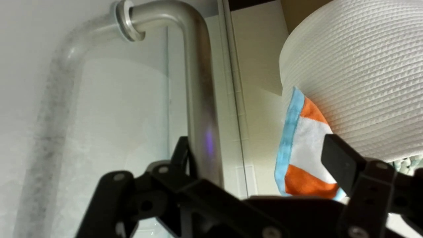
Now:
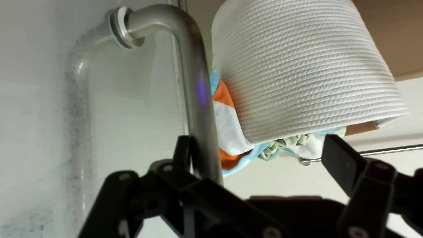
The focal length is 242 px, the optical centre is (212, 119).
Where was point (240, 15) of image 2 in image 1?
[326, 29]
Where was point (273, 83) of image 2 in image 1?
[380, 94]
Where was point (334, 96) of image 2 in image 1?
out of view
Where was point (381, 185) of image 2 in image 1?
on the gripper
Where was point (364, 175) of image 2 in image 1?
on the gripper
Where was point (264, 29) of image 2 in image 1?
[359, 39]
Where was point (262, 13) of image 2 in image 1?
[353, 24]
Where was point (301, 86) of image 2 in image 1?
[420, 94]
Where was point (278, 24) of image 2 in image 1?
[375, 32]
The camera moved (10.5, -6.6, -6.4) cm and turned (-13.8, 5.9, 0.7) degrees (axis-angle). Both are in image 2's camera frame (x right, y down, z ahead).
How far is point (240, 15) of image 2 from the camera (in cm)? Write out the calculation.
Same point in image 1: (326, 29)
Lens distortion: small
With the camera's turn undone = (326, 29) rotated by (13.8, -5.9, -0.7) degrees = (308, -41)
Disparity in x = 308 - 240 = 68 px
Pixels from centre = 308 - 212 = 96 px
Depth = (focal length * move right - pixels from centre * move ahead) / disparity = (242 * 10.5 - 96 * (-6.4)) / 68 = (2541 - (-614.4)) / 68 = 3155.4 / 68 = 46.4 cm
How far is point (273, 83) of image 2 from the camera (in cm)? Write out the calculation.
Same point in image 1: (380, 94)
Lens distortion: small
With the camera's turn undone = (380, 94) rotated by (13.8, -5.9, -0.7) degrees = (353, 34)
Disparity in x = 353 - 273 = 80 px
Pixels from centre = 353 - 212 = 141 px
Depth = (focal length * move right - pixels from centre * move ahead) / disparity = (242 * 10.5 - 141 * (-6.4)) / 80 = (2541 - (-902.4)) / 80 = 3443.4 / 80 = 43.0 cm
